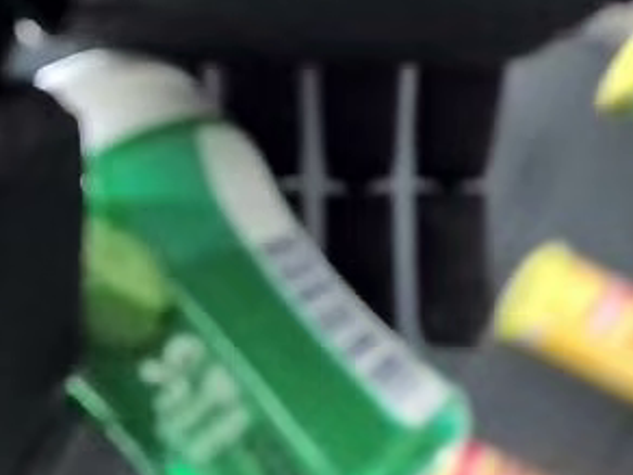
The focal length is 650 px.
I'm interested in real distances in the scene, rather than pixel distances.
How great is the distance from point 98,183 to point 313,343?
0.112 feet

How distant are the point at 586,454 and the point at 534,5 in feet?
1.79

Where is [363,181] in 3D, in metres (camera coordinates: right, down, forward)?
(0.010, -0.012, 0.134)

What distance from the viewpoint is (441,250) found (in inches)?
5.47

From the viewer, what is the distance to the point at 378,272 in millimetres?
135

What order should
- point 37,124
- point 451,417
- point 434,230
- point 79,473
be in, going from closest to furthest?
point 37,124 → point 451,417 → point 434,230 → point 79,473

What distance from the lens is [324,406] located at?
0.260 ft

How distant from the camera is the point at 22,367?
0.07 metres

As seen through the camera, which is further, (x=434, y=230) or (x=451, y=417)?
(x=434, y=230)

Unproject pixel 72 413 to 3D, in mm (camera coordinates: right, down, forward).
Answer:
(-29, 21, 83)

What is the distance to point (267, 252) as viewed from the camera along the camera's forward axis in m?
0.09

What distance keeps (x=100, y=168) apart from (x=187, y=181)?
11 millimetres

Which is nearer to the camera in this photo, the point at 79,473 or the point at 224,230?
the point at 224,230

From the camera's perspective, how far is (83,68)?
3.63 inches

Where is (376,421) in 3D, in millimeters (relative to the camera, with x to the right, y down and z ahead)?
(7, 22, 80)

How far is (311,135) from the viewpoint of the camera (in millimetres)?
129

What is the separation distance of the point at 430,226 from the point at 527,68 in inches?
18.25

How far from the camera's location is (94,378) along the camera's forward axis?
0.277 ft

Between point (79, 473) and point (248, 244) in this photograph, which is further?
point (79, 473)

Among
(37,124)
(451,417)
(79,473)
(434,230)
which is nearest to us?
(37,124)

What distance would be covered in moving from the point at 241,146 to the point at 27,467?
0.05 m

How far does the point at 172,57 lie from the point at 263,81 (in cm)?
2.7

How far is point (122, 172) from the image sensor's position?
3.37 inches
